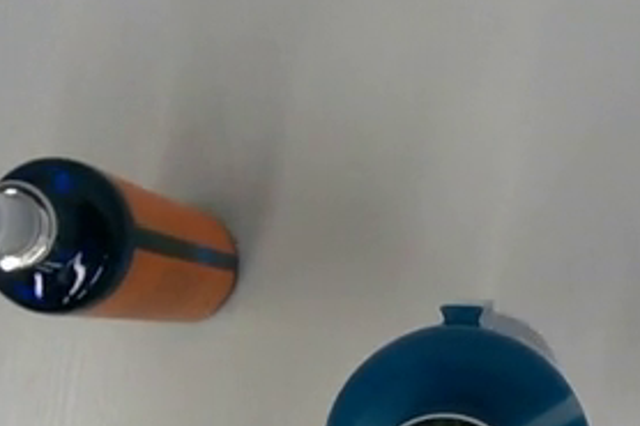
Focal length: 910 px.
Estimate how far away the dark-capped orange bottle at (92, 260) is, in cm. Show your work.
True span ~ 5.2 cm
Opposite edges: (91, 315), (95, 168)
Span in pixels = sqrt((95 - 91)**2 + (315 - 168)**2) = 147 px
Distance from the camera = focal length * true span / span in pixels = 910 * 5.2 / 147 = 32.2 cm
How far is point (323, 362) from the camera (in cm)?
44.1
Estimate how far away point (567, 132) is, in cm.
43.3
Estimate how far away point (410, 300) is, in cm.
43.8
